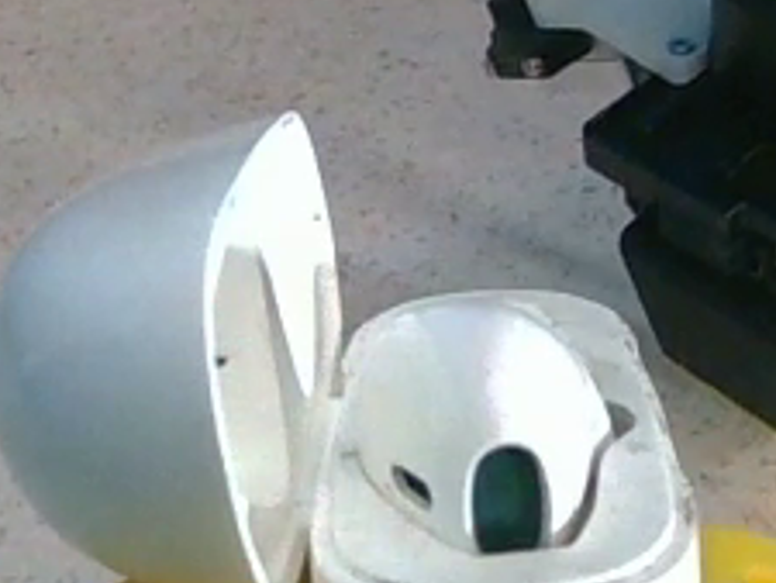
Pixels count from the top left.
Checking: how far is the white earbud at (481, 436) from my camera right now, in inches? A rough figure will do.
approximately 3 inches
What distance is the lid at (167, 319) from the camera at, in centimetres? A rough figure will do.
approximately 6 centimetres
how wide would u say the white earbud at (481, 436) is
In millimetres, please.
approximately 14 millimetres
